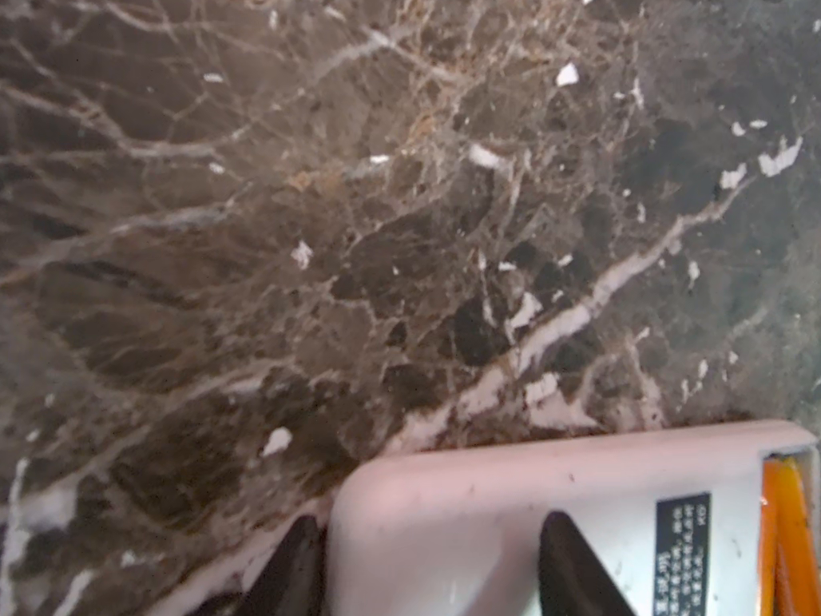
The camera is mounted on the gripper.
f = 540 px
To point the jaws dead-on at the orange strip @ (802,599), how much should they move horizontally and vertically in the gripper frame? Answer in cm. right by 8.7cm and down by 3.7cm
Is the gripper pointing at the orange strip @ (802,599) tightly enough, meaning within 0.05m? no
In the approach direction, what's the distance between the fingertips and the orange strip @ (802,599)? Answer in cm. 1.3cm
